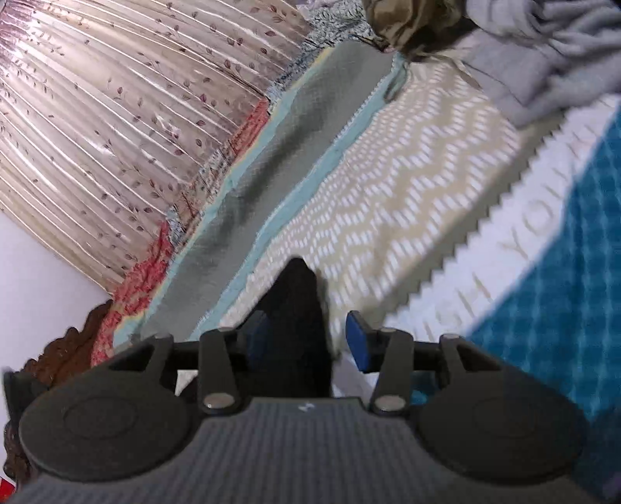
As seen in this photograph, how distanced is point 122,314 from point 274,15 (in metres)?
1.613

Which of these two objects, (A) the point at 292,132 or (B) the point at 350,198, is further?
(A) the point at 292,132

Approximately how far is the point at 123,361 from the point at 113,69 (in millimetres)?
1615

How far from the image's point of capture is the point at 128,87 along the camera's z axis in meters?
1.092

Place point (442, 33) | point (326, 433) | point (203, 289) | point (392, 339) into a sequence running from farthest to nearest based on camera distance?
point (203, 289) > point (442, 33) > point (392, 339) > point (326, 433)

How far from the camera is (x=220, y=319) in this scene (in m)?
0.554

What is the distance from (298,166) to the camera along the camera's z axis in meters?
0.585

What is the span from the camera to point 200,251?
0.830 metres

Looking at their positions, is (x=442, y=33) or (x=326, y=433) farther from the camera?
(x=442, y=33)

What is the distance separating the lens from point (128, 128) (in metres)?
1.205

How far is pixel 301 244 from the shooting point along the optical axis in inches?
13.76

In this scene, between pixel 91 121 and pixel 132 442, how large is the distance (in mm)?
1704

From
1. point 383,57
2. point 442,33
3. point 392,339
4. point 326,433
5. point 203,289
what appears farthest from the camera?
point 203,289

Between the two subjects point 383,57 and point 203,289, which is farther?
point 203,289

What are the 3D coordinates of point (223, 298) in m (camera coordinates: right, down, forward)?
(-0.180, 0.117, 0.614)

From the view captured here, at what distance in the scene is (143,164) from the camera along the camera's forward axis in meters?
1.328

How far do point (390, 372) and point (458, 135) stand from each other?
193 millimetres

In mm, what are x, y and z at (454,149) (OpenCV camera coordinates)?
(110, -71, 185)

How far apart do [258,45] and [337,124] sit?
1027mm

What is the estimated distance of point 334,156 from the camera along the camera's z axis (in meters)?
0.433

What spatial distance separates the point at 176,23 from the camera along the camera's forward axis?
98.3 cm

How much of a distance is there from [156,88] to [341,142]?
4.035 ft

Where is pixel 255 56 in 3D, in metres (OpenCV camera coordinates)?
(-0.245, -0.924, 1.178)
